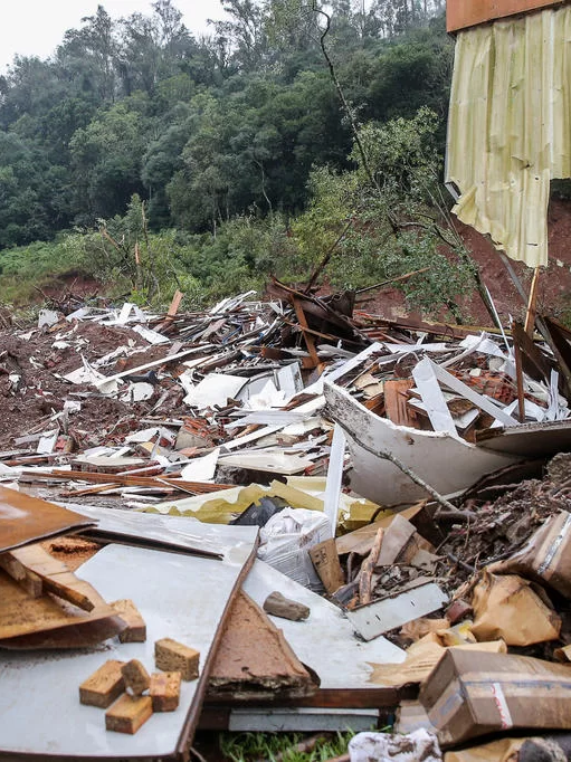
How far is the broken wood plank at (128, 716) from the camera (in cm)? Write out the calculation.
Edges: (104, 713), (153, 713)
True span ≈ 11.8 cm
Span in the image = 153 − 104 = 49 px
Focal length ≈ 740 px
Distance = focal length × true span ÷ span in the image = 740 × 11.8 ÷ 49 = 178.2 cm
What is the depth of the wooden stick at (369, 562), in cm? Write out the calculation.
Edges: (382, 527), (361, 604)
True span ≈ 34.9 cm
Span in the image = √((382 − 361)² + (604 − 527)²) = 80 px
Distance = focal length × true span ÷ span in the image = 740 × 34.9 ÷ 80 = 322.8 cm
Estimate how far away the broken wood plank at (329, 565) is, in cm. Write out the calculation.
Edges: (320, 541), (335, 591)
True span ≈ 24.2 cm
Span in the image = √((335 − 320)² + (591 − 541)²) = 52 px
Distance = focal length × true span ÷ span in the image = 740 × 24.2 ÷ 52 = 344.4 cm
